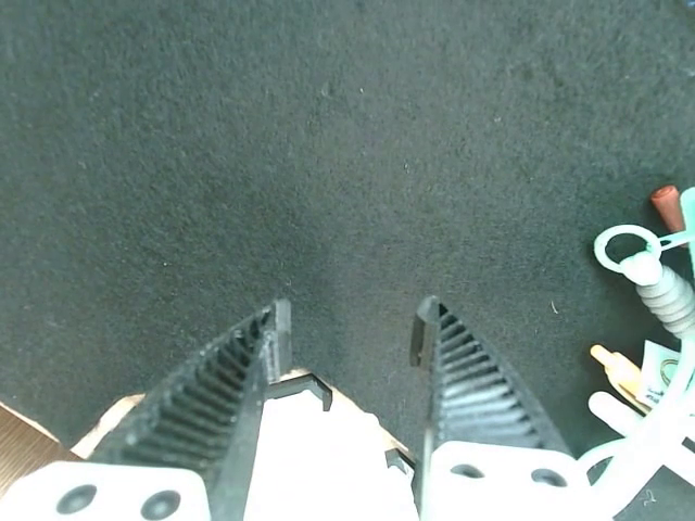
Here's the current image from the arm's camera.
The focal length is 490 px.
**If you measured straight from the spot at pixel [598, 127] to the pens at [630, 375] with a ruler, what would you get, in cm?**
Looks like 9.6 centimetres.

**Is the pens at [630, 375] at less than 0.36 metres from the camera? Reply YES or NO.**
YES

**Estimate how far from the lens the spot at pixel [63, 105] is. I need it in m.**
Its depth is about 0.226 metres.

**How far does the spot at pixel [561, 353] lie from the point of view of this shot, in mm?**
Depth: 204 millimetres.

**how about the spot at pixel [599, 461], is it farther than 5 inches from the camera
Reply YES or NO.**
YES

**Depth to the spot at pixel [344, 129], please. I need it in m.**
I'd estimate 0.207 metres.

